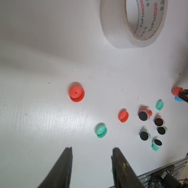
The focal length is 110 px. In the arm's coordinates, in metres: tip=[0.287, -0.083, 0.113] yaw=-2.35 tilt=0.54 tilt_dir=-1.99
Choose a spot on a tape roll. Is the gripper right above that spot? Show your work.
Tape roll: pixel (120, 37)
Spot straight below the gripper: (63, 109)
Error right in the picture ~ 0.082 m
Error up in the picture ~ 0.106 m
Picture right, in the arm's axes = (cos(yaw), sin(yaw)) = (cos(-2.35), sin(-2.35)) = (-0.703, -0.711)
Picture up, in the arm's axes = (-sin(yaw), cos(yaw)) = (0.711, -0.703)
Move = error right * picture right + error up * picture up = 0.082 * (-0.703, -0.711) + 0.106 * (0.711, -0.703) = (0.018, -0.133) m
Goal = tip + move = (0.287, -0.083) + (0.018, -0.133) = (0.305, -0.216) m
Length of the move = sqrt(0.018**2 + (-0.133)**2) = 0.134 m
Lined up (within 0.02 m)? 0.134 >= 0.02, so no
